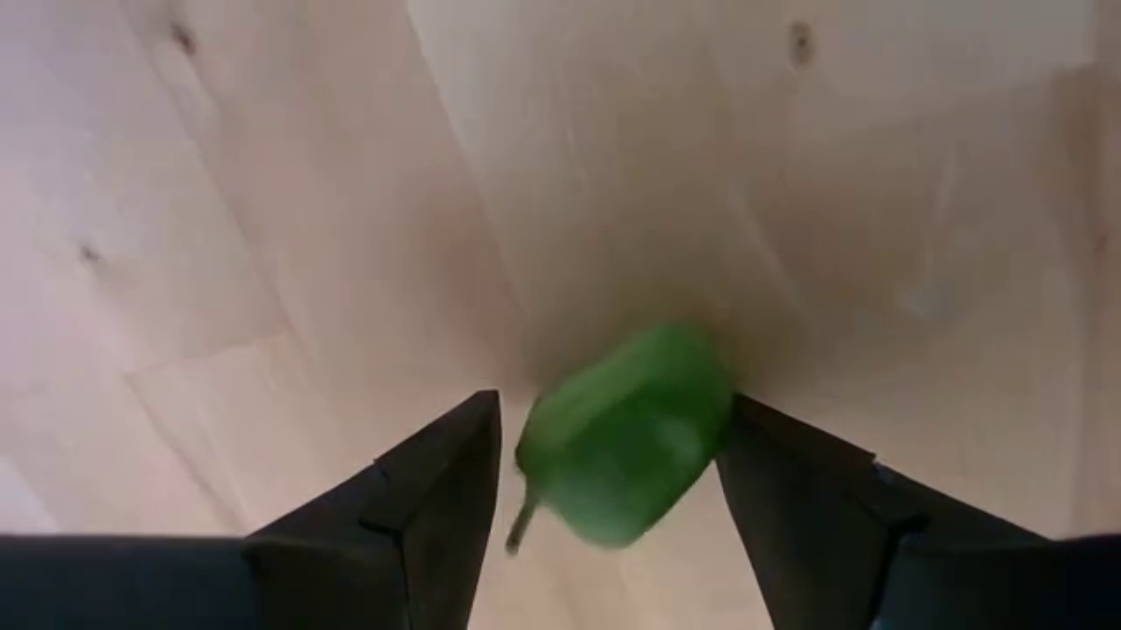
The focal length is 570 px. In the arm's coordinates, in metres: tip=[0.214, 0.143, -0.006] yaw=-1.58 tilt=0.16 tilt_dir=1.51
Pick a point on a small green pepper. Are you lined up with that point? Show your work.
Small green pepper: pixel (622, 429)
Going straight down, the gripper lands at: (617, 419)
Error right in the image ≈ 0.002 m
Error up in the image ≈ 0.007 m
Image right, in the arm's axes = (cos(yaw), sin(yaw)) = (cos(-1.58), sin(-1.58)) = (-0.009, -1.000)
Image up, in the arm's axes = (-sin(yaw), cos(yaw)) = (1.000, -0.009)
Move = error right * image right + error up * image up = 0.002 * (-0.009, -1.000) + 0.007 * (1.000, -0.009) = (0.007, -0.002) m
New position = tip + move = (0.214, 0.143) + (0.007, -0.002) = (0.221, 0.141) m
Distance to move = sqrt(0.007^2 + (-0.002)^2) = 0.007 m
Lined up (within 0.02 m)? 0.007 < 0.02, so yes
